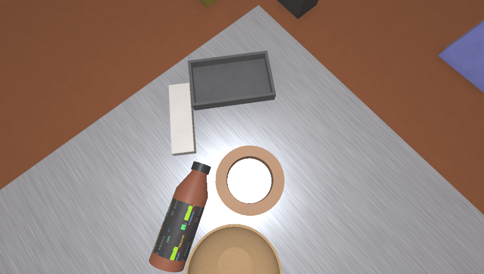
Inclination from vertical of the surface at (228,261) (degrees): 90 deg
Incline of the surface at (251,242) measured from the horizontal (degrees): 40 deg
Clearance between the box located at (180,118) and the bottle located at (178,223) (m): 0.02 metres
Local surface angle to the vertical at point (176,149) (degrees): 90 deg
